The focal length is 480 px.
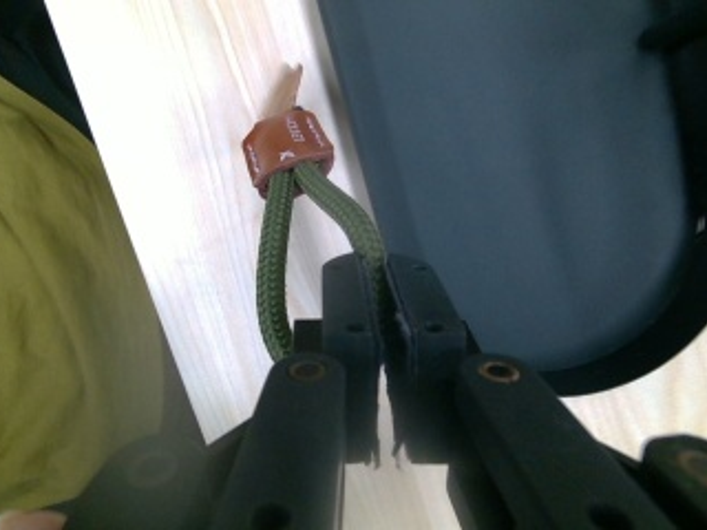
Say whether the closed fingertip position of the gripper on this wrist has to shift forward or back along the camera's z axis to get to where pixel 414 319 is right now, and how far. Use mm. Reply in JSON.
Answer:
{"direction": "back", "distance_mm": 33}

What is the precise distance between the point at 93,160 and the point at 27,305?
10.2cm

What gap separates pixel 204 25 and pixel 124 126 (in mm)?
66

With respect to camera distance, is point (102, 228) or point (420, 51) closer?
point (420, 51)

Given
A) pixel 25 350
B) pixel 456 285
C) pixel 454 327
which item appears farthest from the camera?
pixel 25 350

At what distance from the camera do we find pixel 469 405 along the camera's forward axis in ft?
0.216

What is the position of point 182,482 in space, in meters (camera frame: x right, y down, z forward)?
(-0.019, 0.024, 0.052)

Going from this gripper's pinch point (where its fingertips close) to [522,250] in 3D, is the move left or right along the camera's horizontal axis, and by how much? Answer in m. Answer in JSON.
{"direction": "right", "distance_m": 0.082}

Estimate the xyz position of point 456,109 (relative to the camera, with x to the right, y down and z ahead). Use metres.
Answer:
(0.050, -0.076, 0.237)

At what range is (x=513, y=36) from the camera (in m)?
0.231

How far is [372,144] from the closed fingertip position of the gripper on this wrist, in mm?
143

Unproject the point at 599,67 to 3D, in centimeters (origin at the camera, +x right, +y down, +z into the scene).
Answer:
(11.6, -9.3, 23.1)

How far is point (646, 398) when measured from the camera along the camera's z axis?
260mm

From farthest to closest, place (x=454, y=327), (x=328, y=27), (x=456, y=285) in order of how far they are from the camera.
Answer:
(x=456, y=285) → (x=328, y=27) → (x=454, y=327)

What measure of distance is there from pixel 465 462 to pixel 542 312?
0.644 ft

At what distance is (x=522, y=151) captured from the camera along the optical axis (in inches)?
9.40

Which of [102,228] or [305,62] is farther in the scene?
[102,228]

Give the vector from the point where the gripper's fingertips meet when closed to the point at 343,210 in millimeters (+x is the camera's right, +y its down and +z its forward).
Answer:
(-6, -20, 7)

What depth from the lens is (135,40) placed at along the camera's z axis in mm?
237

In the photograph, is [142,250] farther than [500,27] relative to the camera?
Yes

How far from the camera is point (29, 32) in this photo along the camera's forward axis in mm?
326

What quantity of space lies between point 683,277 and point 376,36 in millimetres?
190

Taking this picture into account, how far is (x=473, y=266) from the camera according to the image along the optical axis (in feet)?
0.816

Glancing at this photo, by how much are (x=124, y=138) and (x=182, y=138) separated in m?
0.031

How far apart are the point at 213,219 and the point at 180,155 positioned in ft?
0.122

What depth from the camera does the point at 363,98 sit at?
9.32 inches

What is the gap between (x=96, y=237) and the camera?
0.298m
